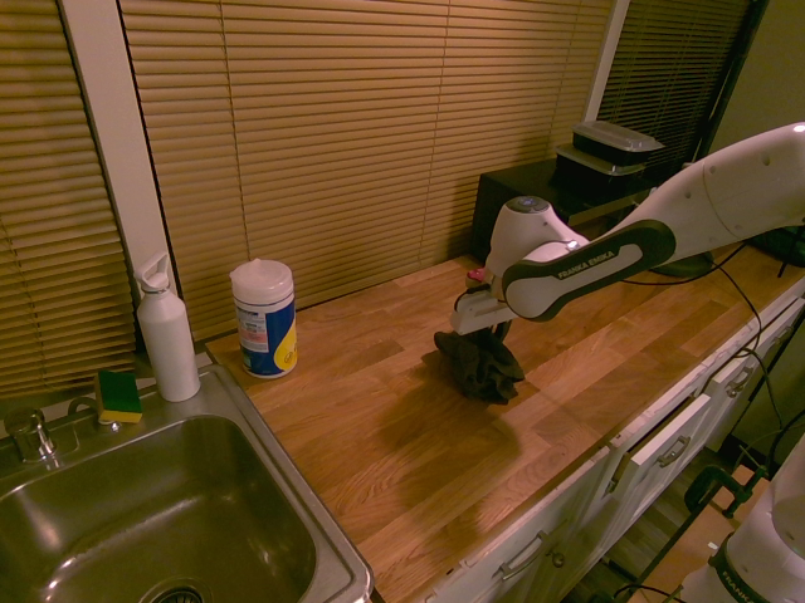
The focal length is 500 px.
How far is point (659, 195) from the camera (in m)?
0.62
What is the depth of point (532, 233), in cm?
79.5
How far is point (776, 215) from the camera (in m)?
0.55
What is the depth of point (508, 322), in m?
0.98
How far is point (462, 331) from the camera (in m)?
0.92
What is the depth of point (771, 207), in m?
0.54
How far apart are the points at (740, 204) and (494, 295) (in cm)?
40.9
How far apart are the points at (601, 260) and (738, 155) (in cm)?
18.4
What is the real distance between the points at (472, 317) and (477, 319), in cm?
1.7
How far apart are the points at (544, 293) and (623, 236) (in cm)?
13.5
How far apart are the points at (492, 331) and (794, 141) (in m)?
0.56
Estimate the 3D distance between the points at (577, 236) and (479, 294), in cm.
19.6
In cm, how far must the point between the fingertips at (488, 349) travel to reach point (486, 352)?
2.3
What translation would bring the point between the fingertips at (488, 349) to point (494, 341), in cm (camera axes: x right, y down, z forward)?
1.0, -1.9, -1.5
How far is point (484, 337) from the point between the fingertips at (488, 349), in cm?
5.8
